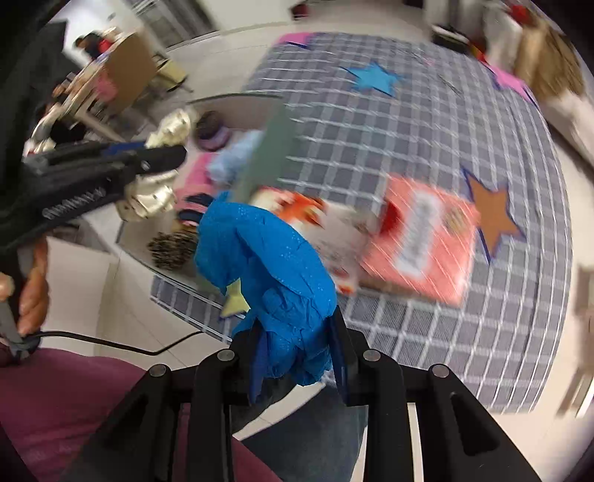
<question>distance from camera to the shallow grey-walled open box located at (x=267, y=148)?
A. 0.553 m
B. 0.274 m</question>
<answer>B</answer>
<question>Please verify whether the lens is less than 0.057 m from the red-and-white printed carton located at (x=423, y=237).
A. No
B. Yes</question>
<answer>A</answer>
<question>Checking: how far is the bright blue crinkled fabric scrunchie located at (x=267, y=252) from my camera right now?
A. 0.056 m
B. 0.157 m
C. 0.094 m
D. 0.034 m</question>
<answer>C</answer>
